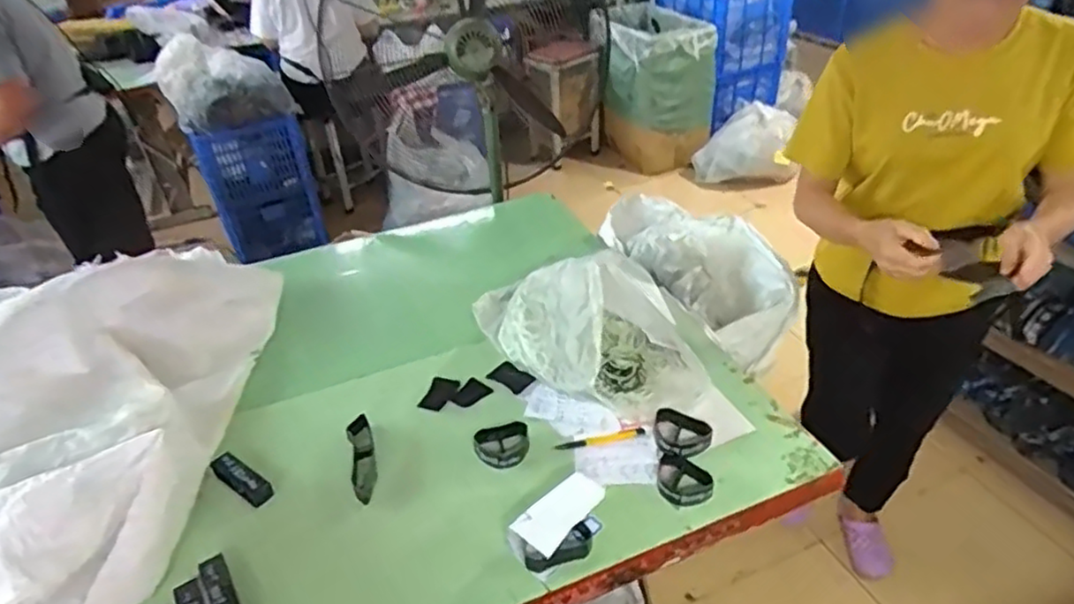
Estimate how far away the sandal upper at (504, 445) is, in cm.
105.5
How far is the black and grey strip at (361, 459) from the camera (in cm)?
105.6
